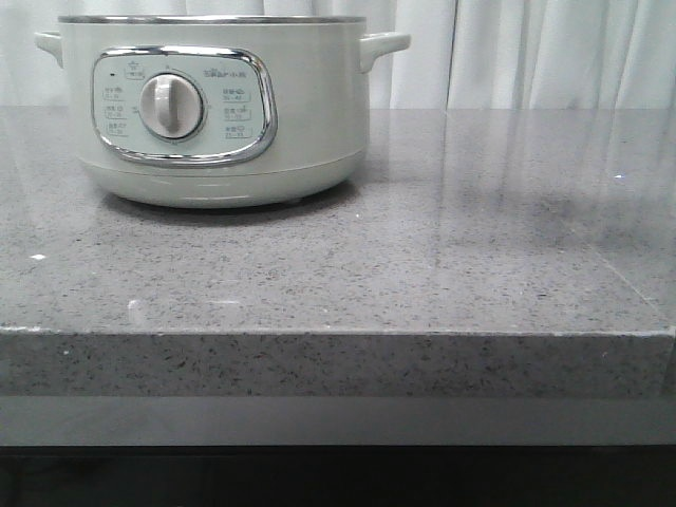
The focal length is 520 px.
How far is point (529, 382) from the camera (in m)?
0.260
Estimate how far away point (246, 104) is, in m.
0.331
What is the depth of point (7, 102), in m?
0.846
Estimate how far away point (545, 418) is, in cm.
29.5
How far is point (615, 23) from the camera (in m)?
0.822
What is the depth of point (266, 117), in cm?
33.8
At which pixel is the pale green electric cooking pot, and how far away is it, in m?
(198, 112), 0.325 m
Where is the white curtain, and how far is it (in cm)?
(458, 54), 80.2 cm
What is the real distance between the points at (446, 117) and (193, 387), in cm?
68.4
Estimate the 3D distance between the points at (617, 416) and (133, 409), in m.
0.273
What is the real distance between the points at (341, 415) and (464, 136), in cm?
64.8
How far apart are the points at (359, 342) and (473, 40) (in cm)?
68.3
